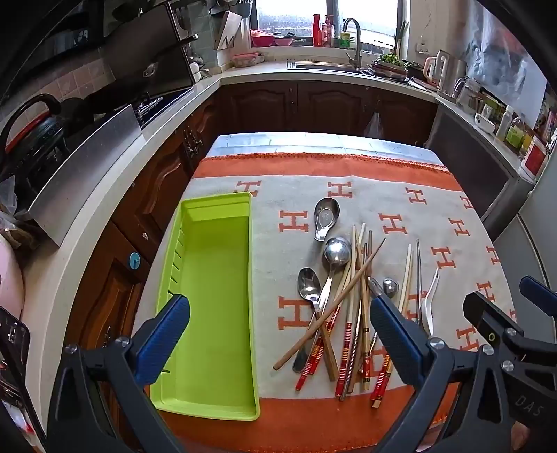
From the viewpoint of this photo, point 298,359 is 21.6 cm away.
From the lens, point 144,307 is about 25.9 cm away.
Point 406,308 appears at a camera distance of 24.2 cm.
The distance from the camera to point 413,86 is 75.5 cm.
Comparing how far point 263,305 and point 146,340 are from the camera, the farther is point 263,305.
From the viewpoint of this photo, point 411,355 is 6.1 cm away.
